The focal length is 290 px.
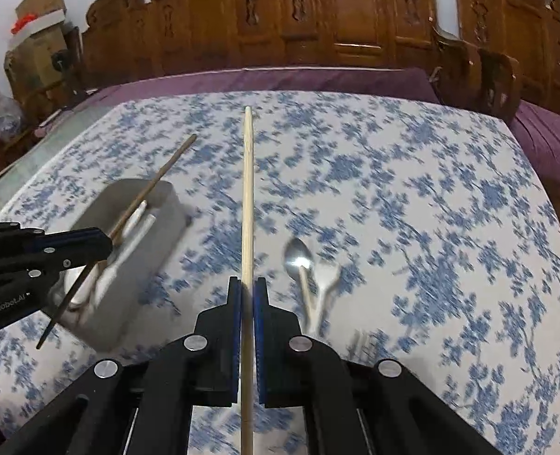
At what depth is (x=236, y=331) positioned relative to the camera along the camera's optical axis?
87mm

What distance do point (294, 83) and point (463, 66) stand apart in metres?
0.607

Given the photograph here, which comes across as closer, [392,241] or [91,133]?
[392,241]

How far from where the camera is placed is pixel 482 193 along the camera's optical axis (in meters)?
0.334

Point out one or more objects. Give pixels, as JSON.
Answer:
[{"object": "pale bamboo chopstick", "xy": [247, 200]}]

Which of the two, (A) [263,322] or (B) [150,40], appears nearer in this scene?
(A) [263,322]

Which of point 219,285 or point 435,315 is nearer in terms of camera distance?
point 435,315

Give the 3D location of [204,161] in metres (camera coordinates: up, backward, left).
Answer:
(0.106, -0.444, 0.122)

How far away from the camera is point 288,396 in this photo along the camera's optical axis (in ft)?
0.225

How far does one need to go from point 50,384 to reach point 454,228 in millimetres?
491

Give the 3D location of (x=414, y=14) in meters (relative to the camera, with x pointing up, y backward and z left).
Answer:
(0.848, -0.833, -0.583)

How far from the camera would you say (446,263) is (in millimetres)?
271

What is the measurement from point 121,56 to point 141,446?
1.938 meters

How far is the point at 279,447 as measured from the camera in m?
0.175

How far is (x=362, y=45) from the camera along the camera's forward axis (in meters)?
0.988

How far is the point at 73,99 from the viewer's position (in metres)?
1.405

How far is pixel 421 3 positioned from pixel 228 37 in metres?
0.902

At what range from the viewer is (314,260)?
29.3cm
